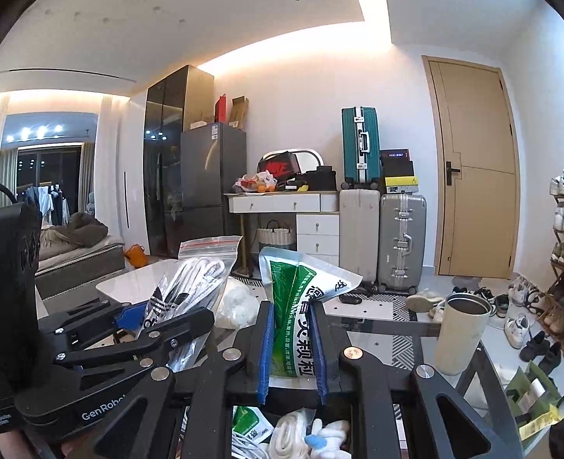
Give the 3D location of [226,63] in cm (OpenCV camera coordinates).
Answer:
(-70.2, -209.5, 238.6)

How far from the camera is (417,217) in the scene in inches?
56.51

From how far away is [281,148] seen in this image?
2283 millimetres

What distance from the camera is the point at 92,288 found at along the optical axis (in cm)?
124.1

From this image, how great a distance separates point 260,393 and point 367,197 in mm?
1663

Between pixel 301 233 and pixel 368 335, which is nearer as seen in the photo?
pixel 368 335

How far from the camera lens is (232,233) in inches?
85.48

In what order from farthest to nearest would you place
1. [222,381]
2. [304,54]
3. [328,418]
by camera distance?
[304,54] > [328,418] > [222,381]

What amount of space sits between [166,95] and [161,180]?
1056 mm

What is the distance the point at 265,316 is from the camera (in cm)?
9.5

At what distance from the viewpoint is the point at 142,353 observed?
0.09 meters

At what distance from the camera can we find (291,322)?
96 mm

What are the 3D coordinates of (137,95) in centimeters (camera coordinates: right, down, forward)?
(-206.3, -196.7, 254.0)

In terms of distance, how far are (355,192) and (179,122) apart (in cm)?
199.3

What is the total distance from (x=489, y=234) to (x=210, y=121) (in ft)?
9.90

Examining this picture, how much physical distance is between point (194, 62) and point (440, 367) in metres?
3.33

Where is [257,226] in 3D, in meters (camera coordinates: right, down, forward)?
(-0.239, -0.026, 2.331)

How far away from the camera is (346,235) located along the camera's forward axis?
169.5 cm

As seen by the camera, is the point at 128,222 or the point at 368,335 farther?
the point at 128,222

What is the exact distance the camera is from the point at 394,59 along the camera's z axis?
1656 mm

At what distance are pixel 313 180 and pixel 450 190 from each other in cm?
122.8

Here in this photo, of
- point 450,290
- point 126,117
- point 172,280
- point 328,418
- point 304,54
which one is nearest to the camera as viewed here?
point 172,280

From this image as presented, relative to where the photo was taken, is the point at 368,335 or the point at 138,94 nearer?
the point at 368,335
